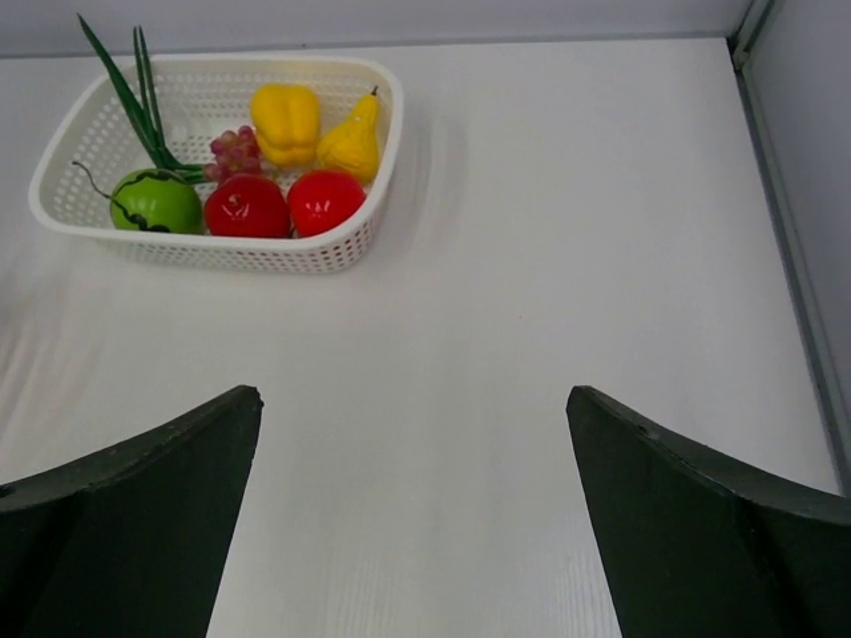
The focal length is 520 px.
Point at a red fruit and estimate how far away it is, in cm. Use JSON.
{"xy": [246, 206], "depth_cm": 46.3}
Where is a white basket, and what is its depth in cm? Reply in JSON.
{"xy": [205, 92], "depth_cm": 59.3}
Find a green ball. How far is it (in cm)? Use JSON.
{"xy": [152, 200], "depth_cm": 48.5}
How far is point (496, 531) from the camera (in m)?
0.405
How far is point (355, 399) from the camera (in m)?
0.462
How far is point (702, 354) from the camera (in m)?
0.450
